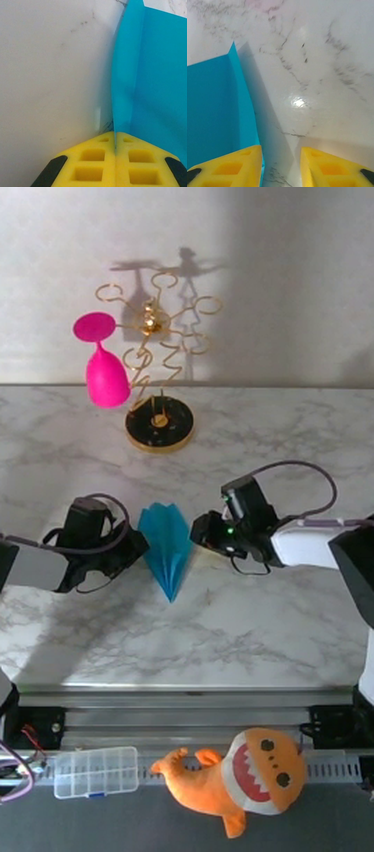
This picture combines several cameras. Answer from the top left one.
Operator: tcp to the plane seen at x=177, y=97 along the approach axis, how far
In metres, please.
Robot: Estimated 0.014 metres.
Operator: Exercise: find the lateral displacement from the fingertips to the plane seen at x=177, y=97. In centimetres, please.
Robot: Just about 3.8 centimetres right.
